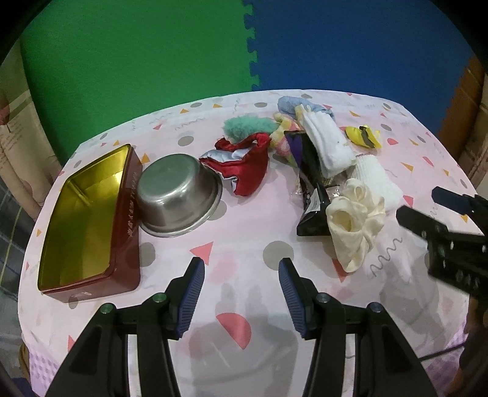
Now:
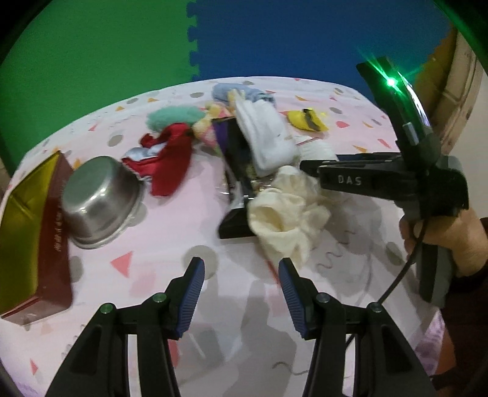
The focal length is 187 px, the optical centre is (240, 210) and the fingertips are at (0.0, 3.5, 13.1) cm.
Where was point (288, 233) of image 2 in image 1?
[355, 233]
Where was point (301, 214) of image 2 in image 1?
[364, 220]
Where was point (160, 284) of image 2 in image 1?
[242, 273]
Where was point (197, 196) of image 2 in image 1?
[273, 199]
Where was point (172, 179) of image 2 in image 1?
[253, 182]
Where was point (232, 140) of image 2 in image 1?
[306, 152]
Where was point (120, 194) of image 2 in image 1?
[200, 190]
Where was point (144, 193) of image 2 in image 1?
[223, 192]
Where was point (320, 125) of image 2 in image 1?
[375, 142]
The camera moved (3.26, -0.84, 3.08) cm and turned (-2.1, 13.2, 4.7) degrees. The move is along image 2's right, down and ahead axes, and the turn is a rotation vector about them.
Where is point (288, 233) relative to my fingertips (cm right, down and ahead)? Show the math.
Same point in image 1: (355, 233)
Lens distortion: too large to triangulate
Estimated depth ≈ 12.6 cm
Right of the camera = (x − centre x) × depth / focal length = (288 − 240) × 12.6 / 187 = 3.2 cm
Down from the camera = (y − centre y) × depth / focal length = (233 − 210) × 12.6 / 187 = 1.5 cm
From the fingertips = (right, down, depth) − fingertips = (3.2, 1.5, 12.6) − (0.0, 3.5, 13.1) = (3.2, -2.0, -0.5) cm
Between the fingers? no
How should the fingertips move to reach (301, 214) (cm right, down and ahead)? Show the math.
Same point in image 1: (364, 220)
Lens distortion: too large to triangulate
Estimated depth ≈ 14.4 cm
Right of the camera ≈ 4.9 cm
Down from the camera ≈ 0.3 cm
From the fingertips = (right, down, depth) − fingertips = (4.9, 0.3, 14.4) − (0.0, 3.5, 13.1) = (4.9, -3.2, 1.3) cm
Between the fingers? no
